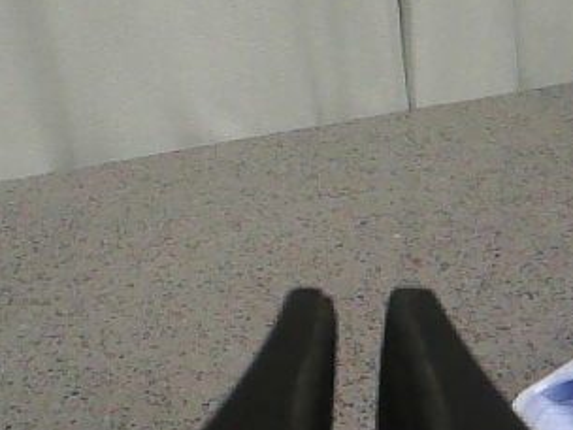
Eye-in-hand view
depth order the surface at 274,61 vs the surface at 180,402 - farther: The surface at 274,61
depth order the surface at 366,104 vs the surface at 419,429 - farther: The surface at 366,104
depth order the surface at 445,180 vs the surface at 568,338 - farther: The surface at 445,180
